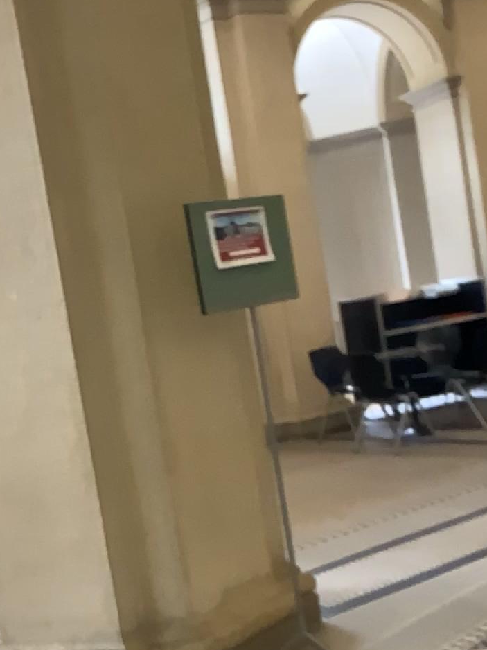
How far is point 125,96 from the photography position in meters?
4.22

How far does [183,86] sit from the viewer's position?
450 centimetres

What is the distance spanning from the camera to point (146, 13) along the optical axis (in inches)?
171

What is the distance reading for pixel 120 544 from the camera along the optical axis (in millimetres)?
4142

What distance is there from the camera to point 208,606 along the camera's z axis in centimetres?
427

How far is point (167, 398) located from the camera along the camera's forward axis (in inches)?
167

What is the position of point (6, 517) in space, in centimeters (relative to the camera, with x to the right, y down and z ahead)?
(-89, 72, 412)

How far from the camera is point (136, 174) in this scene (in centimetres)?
420

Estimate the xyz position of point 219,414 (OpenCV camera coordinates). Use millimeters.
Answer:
(-94, 350, 4379)

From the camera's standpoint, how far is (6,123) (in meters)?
4.00

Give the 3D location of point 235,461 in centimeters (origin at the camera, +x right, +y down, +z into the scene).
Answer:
(-3, 54, 440)

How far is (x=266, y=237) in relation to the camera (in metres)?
4.23
